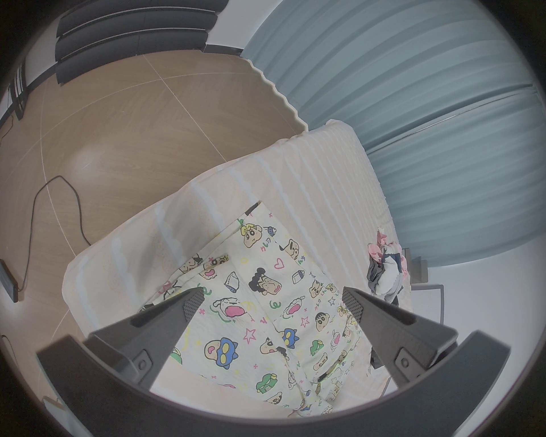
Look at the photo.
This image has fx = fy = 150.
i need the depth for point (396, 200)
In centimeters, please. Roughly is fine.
122cm.

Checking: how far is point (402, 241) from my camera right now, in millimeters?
1432mm.

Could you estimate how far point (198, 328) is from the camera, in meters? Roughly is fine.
0.16m.

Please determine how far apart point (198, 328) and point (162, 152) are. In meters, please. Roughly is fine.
0.72m.

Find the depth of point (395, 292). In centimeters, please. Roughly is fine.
52cm.

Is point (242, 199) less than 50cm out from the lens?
Yes.

